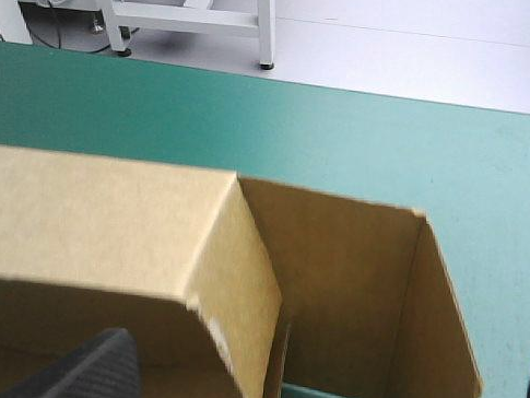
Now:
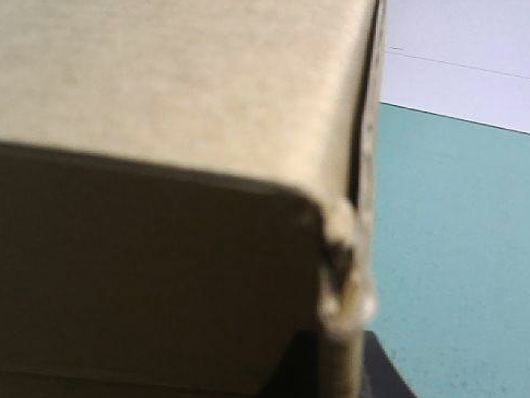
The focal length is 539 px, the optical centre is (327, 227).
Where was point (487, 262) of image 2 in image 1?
[358, 181]
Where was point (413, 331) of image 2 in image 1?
hidden
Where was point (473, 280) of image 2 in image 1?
[349, 192]
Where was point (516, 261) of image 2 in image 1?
[376, 179]
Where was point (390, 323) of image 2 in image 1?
hidden
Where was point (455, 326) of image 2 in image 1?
hidden
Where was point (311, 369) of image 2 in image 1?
on the gripper
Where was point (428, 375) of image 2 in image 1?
hidden
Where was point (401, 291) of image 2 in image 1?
hidden
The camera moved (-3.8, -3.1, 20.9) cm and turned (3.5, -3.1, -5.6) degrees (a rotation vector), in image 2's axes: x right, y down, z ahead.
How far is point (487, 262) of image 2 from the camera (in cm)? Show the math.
Match in image 1: (358, 181)
Lens distortion: small
With the camera's turn undone = (358, 181) rotated by (-3.5, 3.1, 5.6) degrees = (390, 219)
Parallax in x = 390 - 487 = -97 px
Pixels from centre = 390 - 327 = 63 px
Depth = (focal length * move right - pixels from centre * move ahead) / parallax = (539 * (-3.8) - 63 * 20.9) / (-97) = (-2048.2 - 1316.7) / (-97) = -3364.9 / (-97) = 34.7 cm
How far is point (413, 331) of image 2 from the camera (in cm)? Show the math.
Match in image 1: hidden, so can't triangulate
Estimated depth ≈ 30.5 cm
